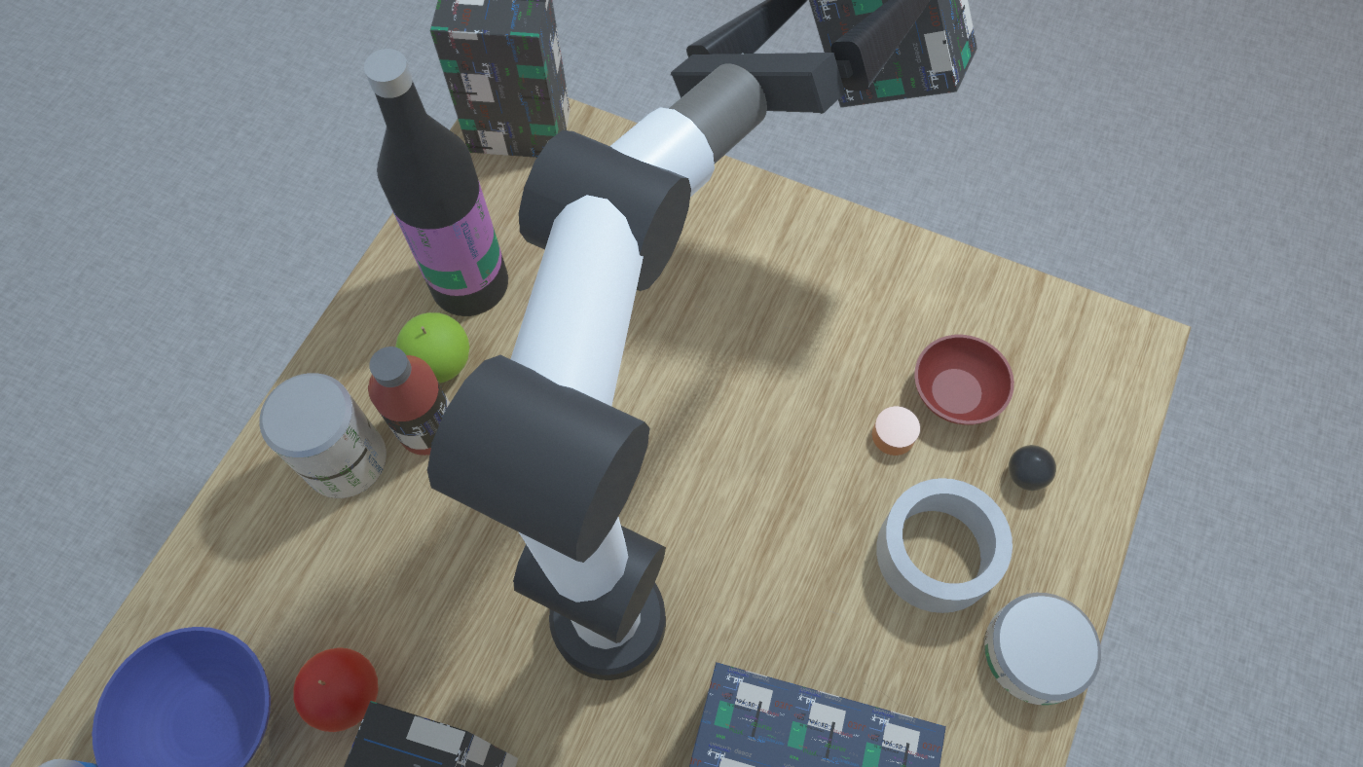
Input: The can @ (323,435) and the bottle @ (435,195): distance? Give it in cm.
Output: about 21.0 cm
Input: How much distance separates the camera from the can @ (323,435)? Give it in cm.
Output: about 80.5 cm
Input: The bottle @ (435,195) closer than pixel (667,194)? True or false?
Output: false
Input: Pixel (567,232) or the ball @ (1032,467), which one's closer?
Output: pixel (567,232)
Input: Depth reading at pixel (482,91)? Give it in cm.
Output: about 96.5 cm
